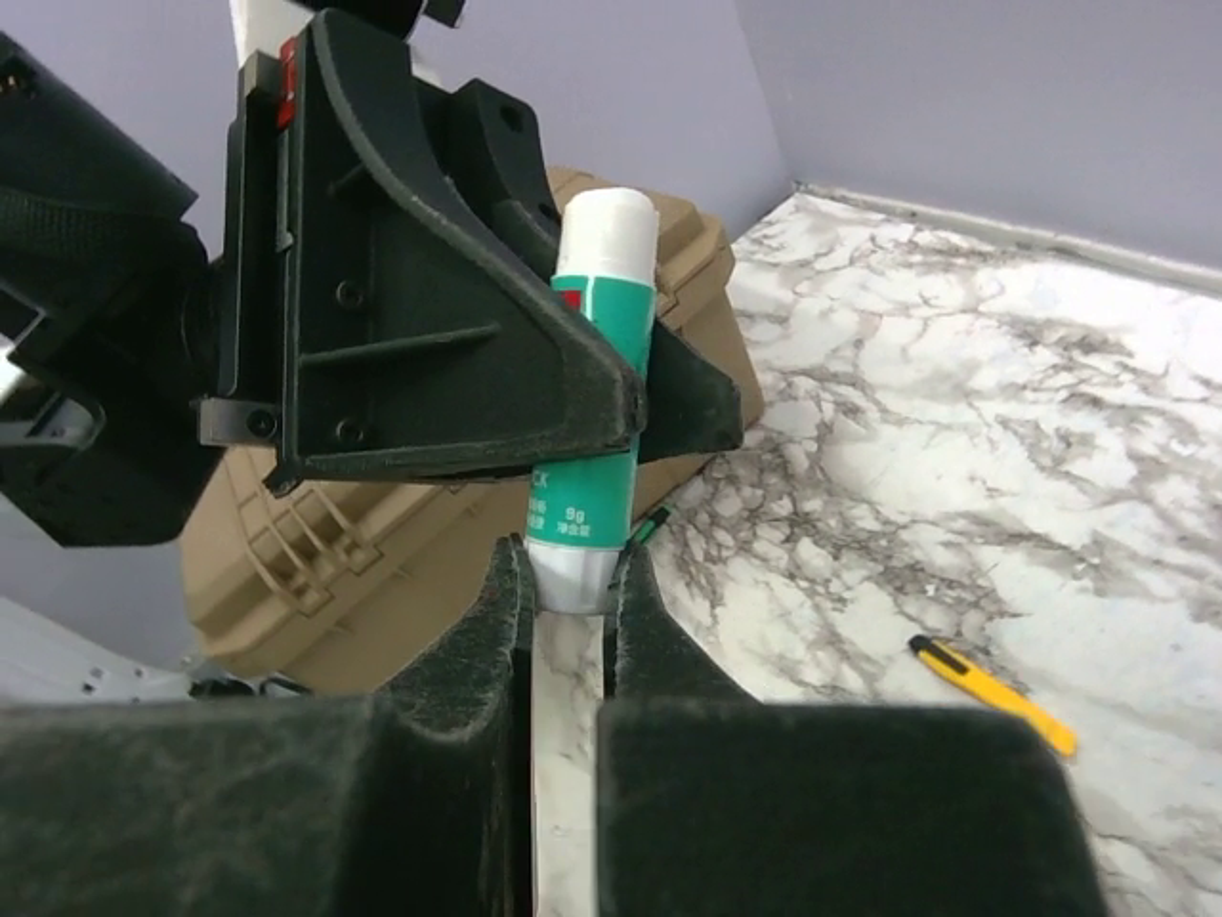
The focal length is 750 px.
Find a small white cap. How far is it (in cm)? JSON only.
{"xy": [608, 230], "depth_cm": 12.9}
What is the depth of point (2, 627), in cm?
42.0
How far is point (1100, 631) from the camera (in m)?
0.422
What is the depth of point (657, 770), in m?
0.035
